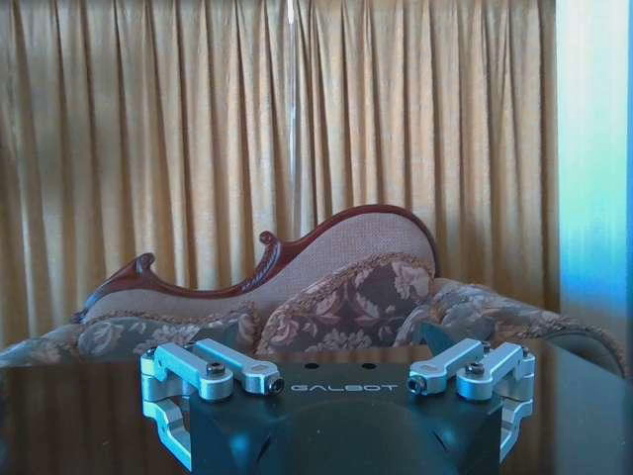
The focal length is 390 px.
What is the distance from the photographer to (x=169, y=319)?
5.223 ft

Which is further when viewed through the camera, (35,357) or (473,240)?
(473,240)

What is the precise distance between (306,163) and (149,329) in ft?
4.248

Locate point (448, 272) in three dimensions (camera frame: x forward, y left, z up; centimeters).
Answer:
(241.5, -85.1, -20.5)

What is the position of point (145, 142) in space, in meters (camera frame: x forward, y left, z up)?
(2.266, 0.979, 0.576)

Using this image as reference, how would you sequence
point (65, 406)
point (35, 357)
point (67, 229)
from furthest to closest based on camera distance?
point (67, 229)
point (35, 357)
point (65, 406)

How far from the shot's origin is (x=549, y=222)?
7.978 feet

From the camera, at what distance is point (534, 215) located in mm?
2445

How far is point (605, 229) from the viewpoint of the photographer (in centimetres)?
173.9

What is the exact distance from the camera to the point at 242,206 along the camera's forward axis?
2323 mm

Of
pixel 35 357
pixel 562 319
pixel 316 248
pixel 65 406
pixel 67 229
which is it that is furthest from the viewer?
pixel 67 229

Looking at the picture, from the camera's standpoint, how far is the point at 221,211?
91.08 inches

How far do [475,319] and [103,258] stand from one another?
211.4cm

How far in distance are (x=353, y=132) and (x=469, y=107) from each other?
29.81 inches

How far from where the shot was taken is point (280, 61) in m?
2.294

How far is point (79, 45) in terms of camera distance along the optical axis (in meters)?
2.212

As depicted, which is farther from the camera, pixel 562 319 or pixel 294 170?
pixel 294 170

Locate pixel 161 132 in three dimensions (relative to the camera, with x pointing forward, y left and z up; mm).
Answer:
(2275, 888, 636)

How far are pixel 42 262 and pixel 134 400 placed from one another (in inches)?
87.69

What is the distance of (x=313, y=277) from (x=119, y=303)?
0.859 metres

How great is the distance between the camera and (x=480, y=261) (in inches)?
95.97

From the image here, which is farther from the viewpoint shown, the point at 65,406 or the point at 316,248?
the point at 316,248

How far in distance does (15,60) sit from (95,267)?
1.255 meters
